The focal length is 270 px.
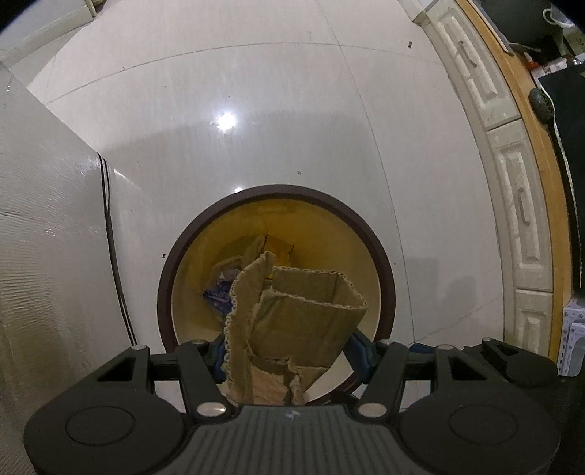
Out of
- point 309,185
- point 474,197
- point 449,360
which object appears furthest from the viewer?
point 474,197

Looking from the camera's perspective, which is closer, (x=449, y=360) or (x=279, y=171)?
(x=449, y=360)

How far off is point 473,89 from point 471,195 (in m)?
0.349

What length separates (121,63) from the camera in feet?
1.384

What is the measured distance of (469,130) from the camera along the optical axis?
0.654 m

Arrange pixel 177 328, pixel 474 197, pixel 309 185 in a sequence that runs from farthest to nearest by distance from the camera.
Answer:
pixel 474 197 → pixel 309 185 → pixel 177 328

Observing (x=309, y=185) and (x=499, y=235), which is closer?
(x=309, y=185)

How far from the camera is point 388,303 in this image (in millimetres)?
298

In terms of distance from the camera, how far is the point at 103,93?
0.419 meters

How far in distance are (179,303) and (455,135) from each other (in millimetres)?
827

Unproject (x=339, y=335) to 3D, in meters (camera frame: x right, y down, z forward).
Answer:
(0.022, 0.032, 0.122)

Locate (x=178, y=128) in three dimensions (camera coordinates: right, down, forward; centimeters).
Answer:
(-23.2, -28.3, 47.2)

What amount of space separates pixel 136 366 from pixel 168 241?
0.447 metres

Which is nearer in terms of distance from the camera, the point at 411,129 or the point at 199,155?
the point at 199,155

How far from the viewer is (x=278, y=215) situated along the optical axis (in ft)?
1.139

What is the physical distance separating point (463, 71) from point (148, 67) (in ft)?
2.927

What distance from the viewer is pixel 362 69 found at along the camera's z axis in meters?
0.564

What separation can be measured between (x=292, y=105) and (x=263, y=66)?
12.8 cm

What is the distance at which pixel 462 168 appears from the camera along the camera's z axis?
64.4 cm

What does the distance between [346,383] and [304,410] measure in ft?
0.824

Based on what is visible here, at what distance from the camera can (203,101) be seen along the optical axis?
0.480m

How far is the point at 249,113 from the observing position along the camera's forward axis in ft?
1.658

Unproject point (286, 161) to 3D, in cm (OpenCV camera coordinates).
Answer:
(-1.2, -21.3, 52.7)
